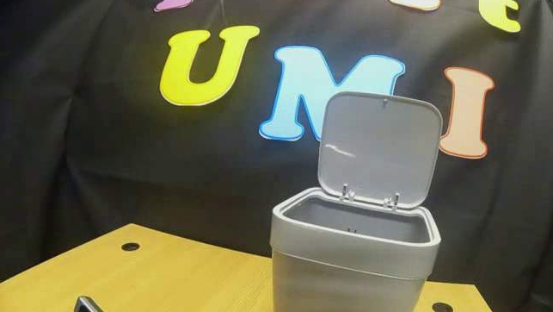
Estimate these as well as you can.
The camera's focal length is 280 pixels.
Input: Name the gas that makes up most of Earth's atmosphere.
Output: Nitrogen
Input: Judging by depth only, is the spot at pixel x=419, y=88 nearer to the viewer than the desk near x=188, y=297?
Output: no
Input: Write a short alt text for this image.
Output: Open grey bin on a wooden desk before a black backdrop with bright letters.
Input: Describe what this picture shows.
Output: A grey bin with its lid open stands on a light wooden desk in front of a black backdrop decorated with colourful letters.
